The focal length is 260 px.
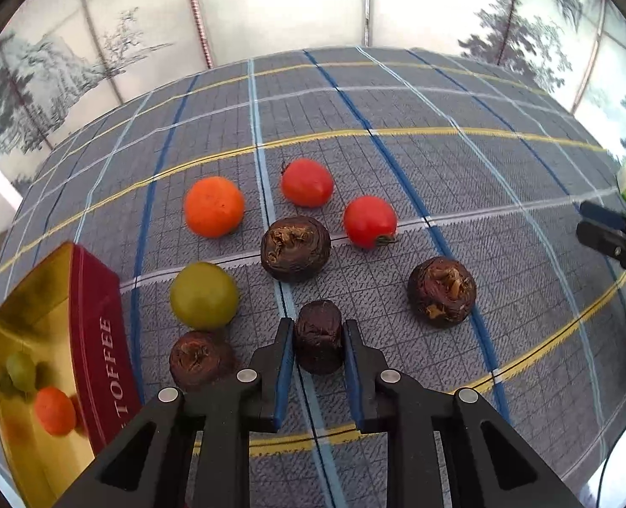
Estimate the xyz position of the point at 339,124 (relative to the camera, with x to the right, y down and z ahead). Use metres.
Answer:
(0.025, -0.124, 0.227)

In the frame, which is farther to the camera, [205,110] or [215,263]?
[205,110]

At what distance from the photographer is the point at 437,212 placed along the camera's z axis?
6.59 inches

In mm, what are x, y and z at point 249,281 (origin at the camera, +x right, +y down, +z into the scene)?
(-37, 16, 149)

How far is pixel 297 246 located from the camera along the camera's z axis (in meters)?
0.13

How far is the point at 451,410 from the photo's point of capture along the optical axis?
0.195 feet

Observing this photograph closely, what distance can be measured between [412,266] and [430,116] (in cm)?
19.5

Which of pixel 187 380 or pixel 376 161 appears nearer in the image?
pixel 187 380

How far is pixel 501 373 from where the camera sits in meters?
0.11

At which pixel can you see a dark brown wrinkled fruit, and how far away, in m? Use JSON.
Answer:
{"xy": [318, 336], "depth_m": 0.103}

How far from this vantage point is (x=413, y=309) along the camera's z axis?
13.5cm

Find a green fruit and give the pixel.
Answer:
(19, 371)

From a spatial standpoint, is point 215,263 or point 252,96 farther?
point 252,96

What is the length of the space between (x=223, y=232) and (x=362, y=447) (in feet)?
0.47

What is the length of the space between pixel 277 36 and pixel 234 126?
1.989 feet

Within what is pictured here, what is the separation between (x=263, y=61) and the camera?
1.190 feet

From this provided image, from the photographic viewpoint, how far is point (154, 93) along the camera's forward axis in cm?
35.5

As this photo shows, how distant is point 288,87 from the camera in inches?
11.17
